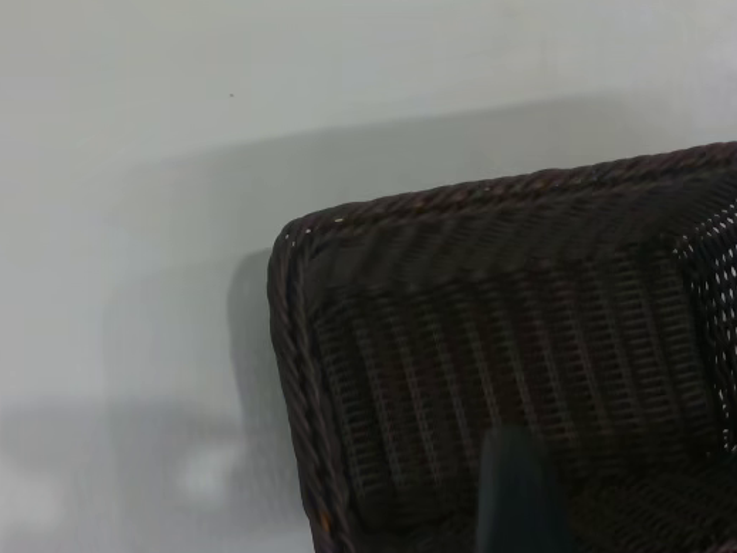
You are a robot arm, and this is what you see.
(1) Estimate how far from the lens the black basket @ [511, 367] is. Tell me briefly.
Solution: Its depth is about 0.50 meters.
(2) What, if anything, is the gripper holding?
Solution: Nothing visible
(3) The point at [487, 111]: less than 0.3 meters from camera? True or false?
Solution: false
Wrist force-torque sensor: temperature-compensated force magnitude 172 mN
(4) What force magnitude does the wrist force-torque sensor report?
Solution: The wrist force-torque sensor reports a force magnitude of 172 mN.
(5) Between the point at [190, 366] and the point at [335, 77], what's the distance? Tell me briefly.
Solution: approx 0.20 meters
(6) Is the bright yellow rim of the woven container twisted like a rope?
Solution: The rim does look twisted like a rope, but it is dark brown rather than bright yellow.
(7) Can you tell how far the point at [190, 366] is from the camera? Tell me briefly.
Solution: 0.47 meters from the camera.
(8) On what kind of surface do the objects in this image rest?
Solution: A plain, whitish surface
